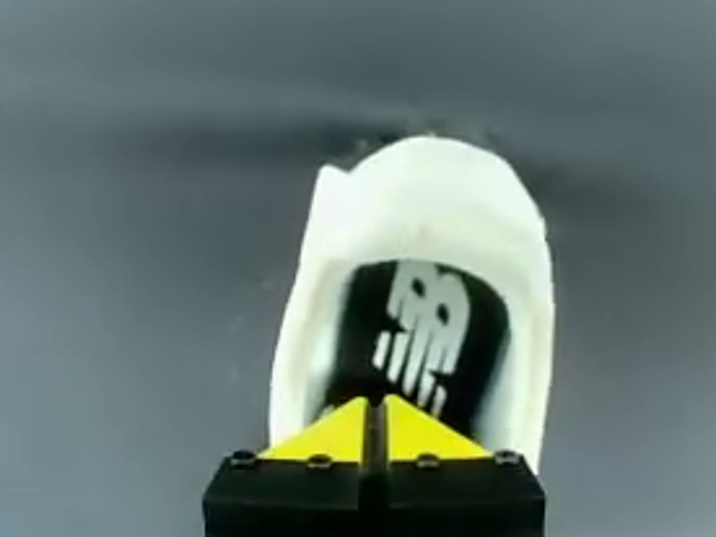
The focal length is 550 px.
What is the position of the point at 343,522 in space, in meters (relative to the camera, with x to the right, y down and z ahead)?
(-0.003, 0.041, 0.082)

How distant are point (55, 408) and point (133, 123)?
15.1 centimetres

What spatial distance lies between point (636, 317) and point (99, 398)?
0.831ft

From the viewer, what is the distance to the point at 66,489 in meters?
0.255

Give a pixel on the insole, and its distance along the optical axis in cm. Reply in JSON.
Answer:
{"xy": [411, 330], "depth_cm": 18.9}

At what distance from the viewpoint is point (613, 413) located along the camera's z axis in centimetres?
22.8

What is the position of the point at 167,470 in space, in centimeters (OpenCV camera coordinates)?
(-9.3, 10.2, 24.7)

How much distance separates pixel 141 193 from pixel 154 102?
40 mm

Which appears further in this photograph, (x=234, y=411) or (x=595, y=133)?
(x=234, y=411)

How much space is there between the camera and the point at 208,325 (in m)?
0.233

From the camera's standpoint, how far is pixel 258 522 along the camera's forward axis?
0.081 m

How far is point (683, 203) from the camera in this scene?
212mm

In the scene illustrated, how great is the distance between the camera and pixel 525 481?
3.44 inches

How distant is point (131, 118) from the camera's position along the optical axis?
22.3cm

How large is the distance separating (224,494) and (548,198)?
0.587 ft

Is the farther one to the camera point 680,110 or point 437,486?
point 680,110

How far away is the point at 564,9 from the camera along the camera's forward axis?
20.4 cm
